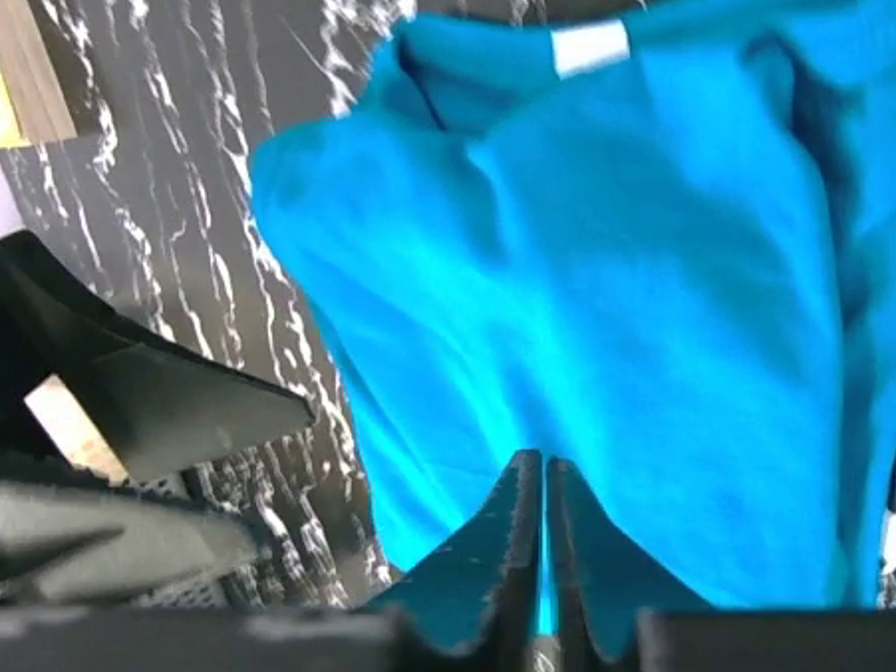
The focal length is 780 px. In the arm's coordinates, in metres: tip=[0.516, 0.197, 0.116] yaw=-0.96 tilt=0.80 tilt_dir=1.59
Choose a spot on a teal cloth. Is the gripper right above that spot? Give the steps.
Teal cloth: at (650, 269)
Spot straight below the gripper: (694, 369)
Offset right in the image ≈ -0.013 m
Offset up in the image ≈ 0.023 m
Image right, in the arm's axes = (cos(yaw), sin(yaw)) = (cos(-0.96), sin(-0.96)) = (0.574, -0.819)
Image up, in the arm's axes = (-sin(yaw), cos(yaw)) = (0.819, 0.574)
Move = offset right × image right + offset up × image up = -0.013 × (0.574, -0.819) + 0.023 × (0.819, 0.574) = (0.011, 0.024) m
Target = tip + move = (0.516, 0.197) + (0.011, 0.024) = (0.527, 0.221) m
Length of the move = √(0.011² + 0.024²) = 0.026 m
Lined up (within 0.02 m)? 0.026 ≥ 0.02, so no
